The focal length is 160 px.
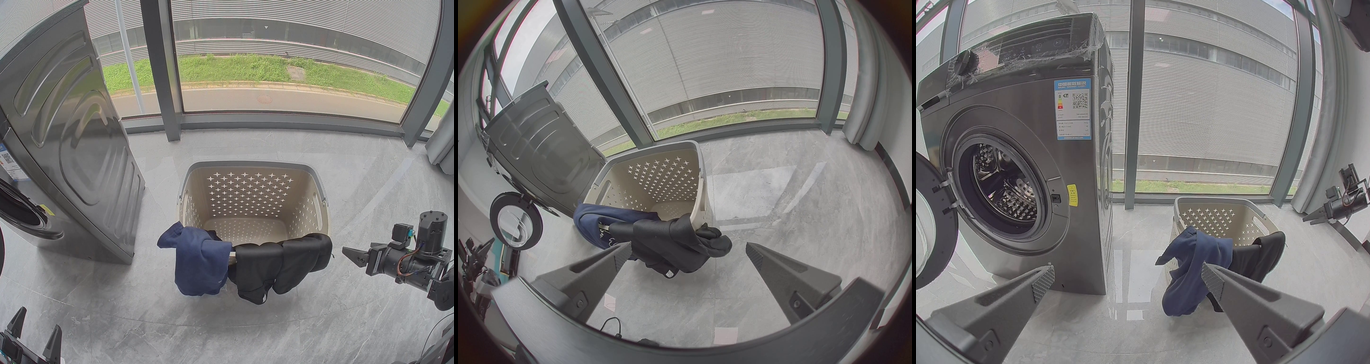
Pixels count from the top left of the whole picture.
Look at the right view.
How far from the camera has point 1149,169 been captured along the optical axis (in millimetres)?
1192

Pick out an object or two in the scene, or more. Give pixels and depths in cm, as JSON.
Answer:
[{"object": "drum", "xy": [1000, 188], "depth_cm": 49.9}]

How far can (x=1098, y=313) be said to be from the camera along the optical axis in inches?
18.43

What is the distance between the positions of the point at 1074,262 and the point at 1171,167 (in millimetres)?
965

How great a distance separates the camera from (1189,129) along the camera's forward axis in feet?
3.597

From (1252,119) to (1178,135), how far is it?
25.57 inches

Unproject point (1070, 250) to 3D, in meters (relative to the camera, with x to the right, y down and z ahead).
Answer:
(-0.204, 0.197, 0.399)

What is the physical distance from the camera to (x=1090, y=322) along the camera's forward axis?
1.412ft

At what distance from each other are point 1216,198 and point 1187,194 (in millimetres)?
690

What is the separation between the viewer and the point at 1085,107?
25.3 cm

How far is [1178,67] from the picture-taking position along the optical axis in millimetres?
904

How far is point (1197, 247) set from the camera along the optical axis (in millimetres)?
385

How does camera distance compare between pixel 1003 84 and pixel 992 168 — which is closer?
pixel 1003 84

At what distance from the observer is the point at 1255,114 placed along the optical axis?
1090mm

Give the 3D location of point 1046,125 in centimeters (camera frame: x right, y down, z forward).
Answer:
(-18.0, -10.8, 25.7)

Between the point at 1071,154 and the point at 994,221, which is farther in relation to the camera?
the point at 994,221

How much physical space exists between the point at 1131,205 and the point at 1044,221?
781 mm

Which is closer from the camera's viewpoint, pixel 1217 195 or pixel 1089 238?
pixel 1089 238
